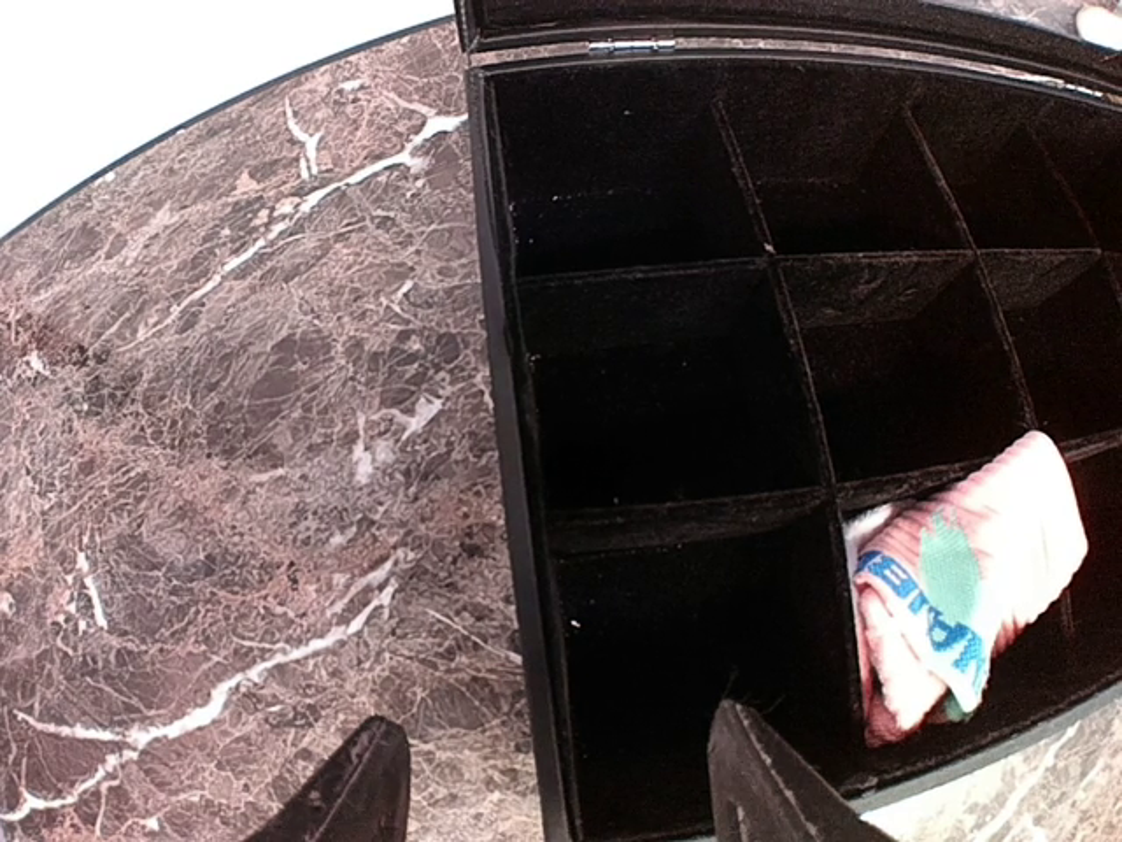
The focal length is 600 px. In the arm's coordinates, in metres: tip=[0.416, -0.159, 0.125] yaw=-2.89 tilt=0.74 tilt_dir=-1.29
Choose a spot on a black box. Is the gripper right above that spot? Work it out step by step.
Black box: pixel (800, 262)
Where the gripper would land: (562, 707)
Error right in the image ~ 0.079 m
Error up in the image ~ 0.124 m
Image right, in the arm's axes = (cos(yaw), sin(yaw)) = (cos(-2.89), sin(-2.89)) = (-0.969, -0.249)
Image up, in the arm's axes = (-sin(yaw), cos(yaw)) = (0.249, -0.969)
Move = error right * image right + error up * image up = 0.079 * (-0.969, -0.249) + 0.124 * (0.249, -0.969) = (-0.046, -0.140) m
Target = tip + move = (0.416, -0.159) + (-0.046, -0.140) = (0.370, -0.299) m
Distance to move = sqrt((-0.046)**2 + (-0.140)**2) = 0.147 m
Lined up (within 0.02 m)? 0.147 >= 0.02, so no
